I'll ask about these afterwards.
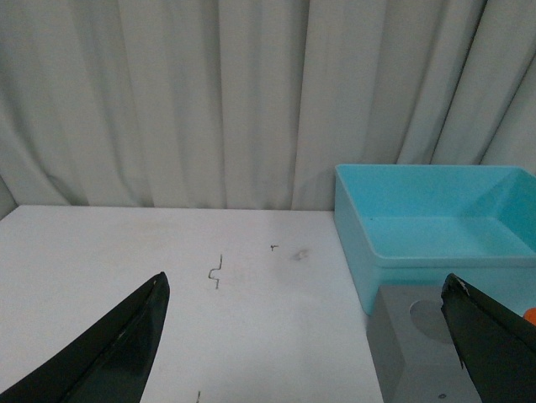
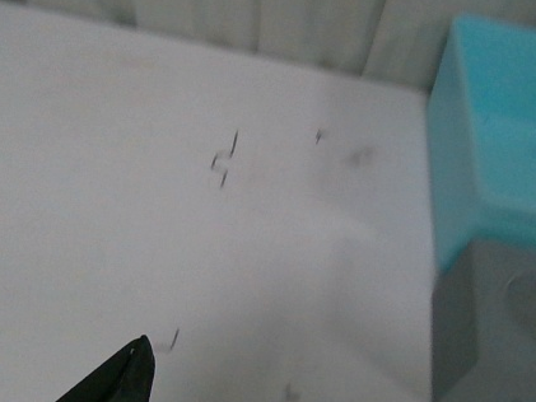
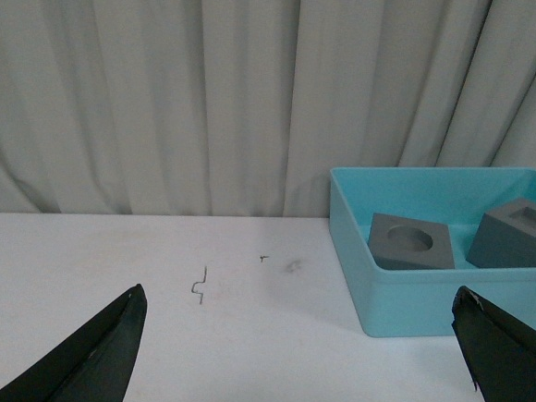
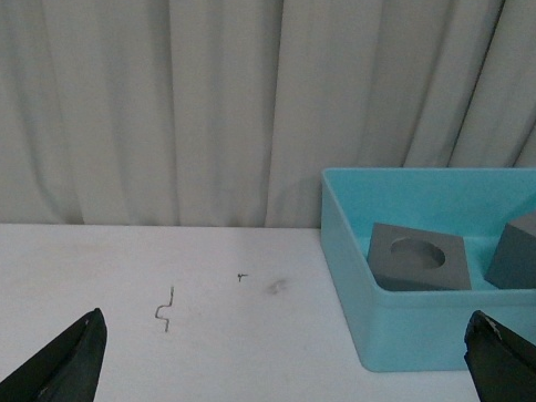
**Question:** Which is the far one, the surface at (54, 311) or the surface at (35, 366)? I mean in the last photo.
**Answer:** surface at (54, 311)

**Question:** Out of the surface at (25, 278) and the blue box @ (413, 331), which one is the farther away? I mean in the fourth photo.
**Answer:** surface at (25, 278)

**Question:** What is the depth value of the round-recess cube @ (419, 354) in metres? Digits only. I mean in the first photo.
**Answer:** 0.279

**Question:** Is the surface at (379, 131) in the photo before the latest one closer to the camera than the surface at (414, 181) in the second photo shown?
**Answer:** nope

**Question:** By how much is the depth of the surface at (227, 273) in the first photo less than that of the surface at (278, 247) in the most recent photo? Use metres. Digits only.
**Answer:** 0.099

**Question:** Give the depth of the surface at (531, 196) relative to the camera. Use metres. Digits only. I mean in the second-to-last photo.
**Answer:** 0.572

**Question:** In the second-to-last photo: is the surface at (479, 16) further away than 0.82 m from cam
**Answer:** nope

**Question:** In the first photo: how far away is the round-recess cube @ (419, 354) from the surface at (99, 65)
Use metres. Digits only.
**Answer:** 0.529

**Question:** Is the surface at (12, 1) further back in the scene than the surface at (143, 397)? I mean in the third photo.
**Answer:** yep

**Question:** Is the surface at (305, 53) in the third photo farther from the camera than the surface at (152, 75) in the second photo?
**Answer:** nope

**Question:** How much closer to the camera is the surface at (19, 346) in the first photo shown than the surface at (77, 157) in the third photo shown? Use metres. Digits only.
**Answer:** 0.170

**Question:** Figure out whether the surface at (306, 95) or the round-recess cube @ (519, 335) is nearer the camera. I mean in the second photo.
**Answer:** round-recess cube @ (519, 335)

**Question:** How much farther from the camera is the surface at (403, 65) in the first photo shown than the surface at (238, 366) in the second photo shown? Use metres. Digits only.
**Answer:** 0.143

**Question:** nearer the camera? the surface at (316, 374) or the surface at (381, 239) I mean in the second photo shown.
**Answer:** surface at (316, 374)

